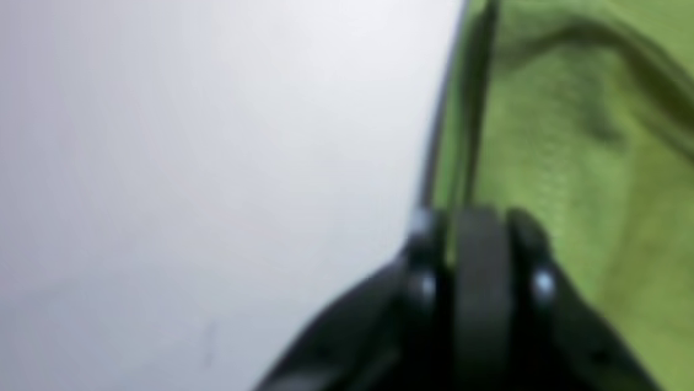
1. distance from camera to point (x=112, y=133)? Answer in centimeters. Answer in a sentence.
The estimated depth of point (x=112, y=133) from the camera is 15.0cm.
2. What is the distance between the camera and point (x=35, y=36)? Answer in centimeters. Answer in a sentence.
Seen from the camera, point (x=35, y=36) lies at a depth of 15.4cm.
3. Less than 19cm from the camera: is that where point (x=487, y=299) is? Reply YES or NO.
YES
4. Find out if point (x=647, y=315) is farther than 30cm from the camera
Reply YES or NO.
NO
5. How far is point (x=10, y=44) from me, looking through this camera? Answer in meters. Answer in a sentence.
The depth of point (x=10, y=44) is 0.153m.
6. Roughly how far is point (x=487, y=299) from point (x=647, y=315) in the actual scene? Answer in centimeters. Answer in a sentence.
The segment joining point (x=487, y=299) and point (x=647, y=315) has a length of 6.8cm.
